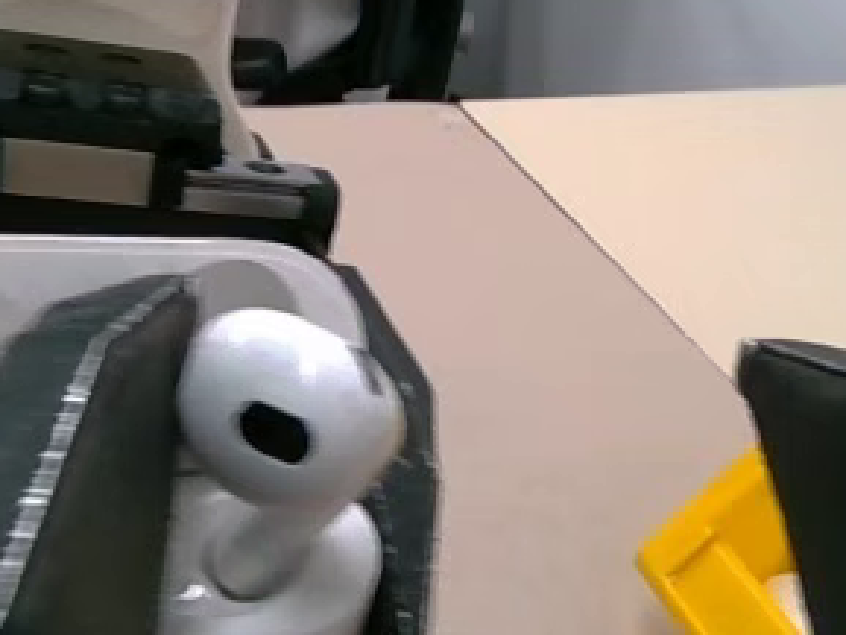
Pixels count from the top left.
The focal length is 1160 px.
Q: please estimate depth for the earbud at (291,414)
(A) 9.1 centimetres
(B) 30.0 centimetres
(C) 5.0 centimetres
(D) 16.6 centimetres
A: A
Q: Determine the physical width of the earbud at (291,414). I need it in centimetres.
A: 1.7 centimetres
